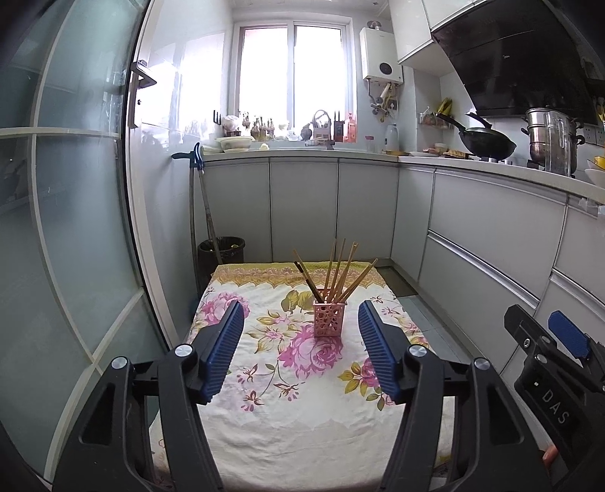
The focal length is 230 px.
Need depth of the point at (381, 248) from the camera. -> That's 1.53m.
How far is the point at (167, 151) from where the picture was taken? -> 0.78m.
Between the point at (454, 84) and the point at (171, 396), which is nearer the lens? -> It looks like the point at (171, 396) is nearer.
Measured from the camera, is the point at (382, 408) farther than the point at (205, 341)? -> Yes.
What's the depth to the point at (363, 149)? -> Around 1.78m.
